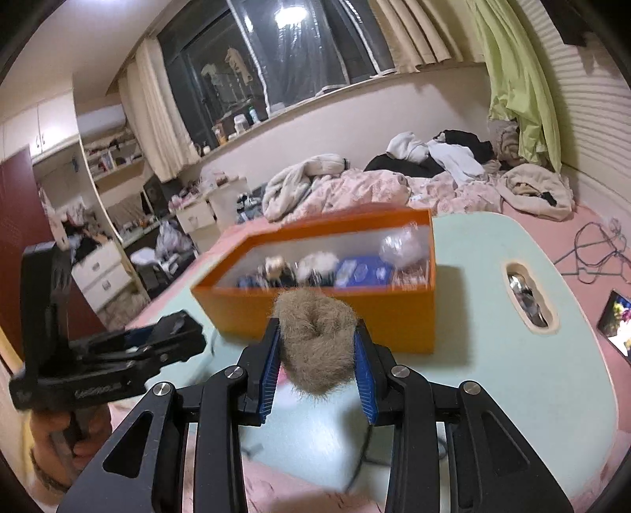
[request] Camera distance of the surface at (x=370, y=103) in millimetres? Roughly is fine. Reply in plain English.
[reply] Along the camera's viewing axis, the surface at (x=370, y=103) is 1091 millimetres out.
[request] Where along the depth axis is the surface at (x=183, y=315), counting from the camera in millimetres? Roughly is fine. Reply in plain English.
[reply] In camera coordinates, the surface at (x=183, y=315) has a depth of 165 millimetres.
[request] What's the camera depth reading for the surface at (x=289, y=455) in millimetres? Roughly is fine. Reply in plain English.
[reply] Relative to the camera, the surface at (x=289, y=455) sits at a depth of 126 millimetres.
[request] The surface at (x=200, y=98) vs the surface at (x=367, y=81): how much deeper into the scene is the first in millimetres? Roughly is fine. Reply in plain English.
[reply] Seen from the camera, the surface at (x=200, y=98) lies further off than the surface at (x=367, y=81) by about 463 millimetres.
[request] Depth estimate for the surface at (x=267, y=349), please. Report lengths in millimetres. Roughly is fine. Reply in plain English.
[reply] The distance between the lens and the surface at (x=267, y=349) is 91 millimetres.
